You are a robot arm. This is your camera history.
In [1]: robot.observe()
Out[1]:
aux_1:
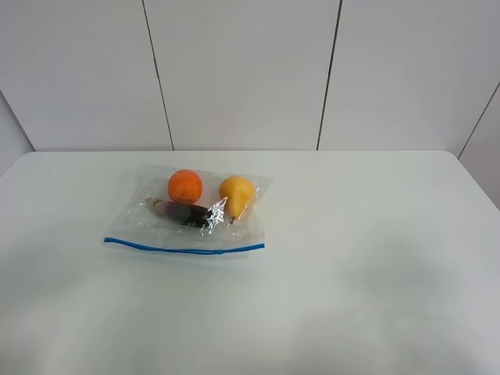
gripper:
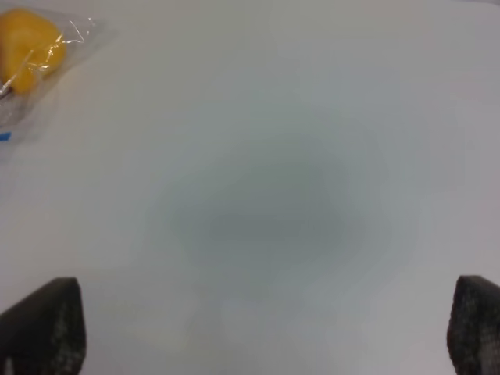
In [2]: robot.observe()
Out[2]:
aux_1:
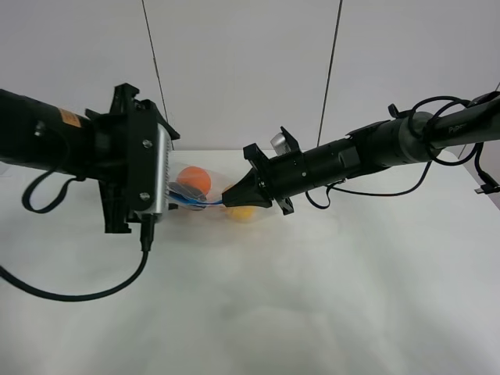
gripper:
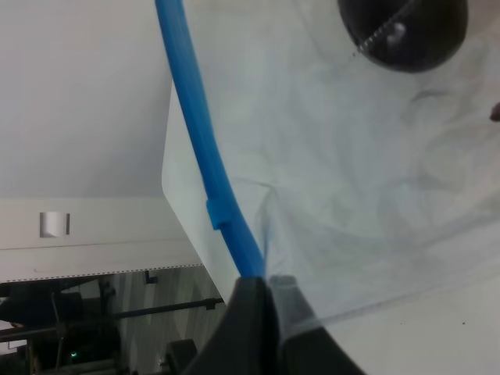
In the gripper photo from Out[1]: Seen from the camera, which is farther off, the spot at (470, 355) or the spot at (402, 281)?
the spot at (402, 281)
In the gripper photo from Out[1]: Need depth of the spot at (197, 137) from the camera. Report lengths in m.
0.462 metres
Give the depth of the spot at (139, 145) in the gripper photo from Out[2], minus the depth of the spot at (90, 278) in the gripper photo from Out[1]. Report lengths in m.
0.462 metres
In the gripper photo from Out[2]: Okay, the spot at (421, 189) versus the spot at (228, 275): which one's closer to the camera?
the spot at (421, 189)
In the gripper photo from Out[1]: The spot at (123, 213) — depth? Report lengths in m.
0.421 metres
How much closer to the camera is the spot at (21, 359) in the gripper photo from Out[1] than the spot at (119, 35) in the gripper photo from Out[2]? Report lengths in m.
0.579 metres
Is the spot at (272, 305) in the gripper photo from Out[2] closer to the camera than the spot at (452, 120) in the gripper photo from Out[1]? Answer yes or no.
yes
